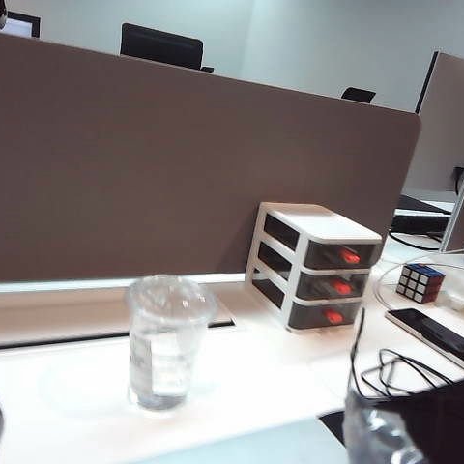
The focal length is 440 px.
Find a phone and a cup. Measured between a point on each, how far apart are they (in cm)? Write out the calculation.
Phone: at (440, 336), depth ≈ 71.3 cm
Cup: at (168, 338), depth ≈ 41.9 cm
Offset in the image plane ≈ 41.4 cm
Depth offset = 71.3 - 41.9 = 29.4 cm
Straight-line distance = √(offset in the image plane² + depth offset²) = √(41.4² + 29.4²) = 50.8 cm
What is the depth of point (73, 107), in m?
0.57
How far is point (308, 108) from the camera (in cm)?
71.6
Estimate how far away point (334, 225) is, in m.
0.69
